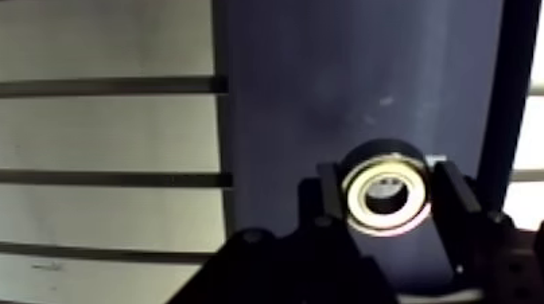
What's the camera depth reading for the spot at pixel <249, 94>? Use inches. Roughly is fine. -> 9 inches.
What is the distance between the camera and the spot at pixel <494, 170>? Use inches. Roughly is fine. -> 9 inches.
Please report the distance between the lens and the spot at pixel <168, 101>. Use inches. Roughly is fine. -> 9 inches.
What's the z-distance of the spot at pixel <159, 84> from the camera? Use inches. Roughly is fine. -> 9 inches.
Of the spot at pixel <259, 80> and the spot at pixel <151, 187>, which lies nearer to the camera? -> The spot at pixel <259, 80>.
Give me the depth of the spot at pixel <326, 125>. Use inches. Roughly is fine. -> 9 inches.
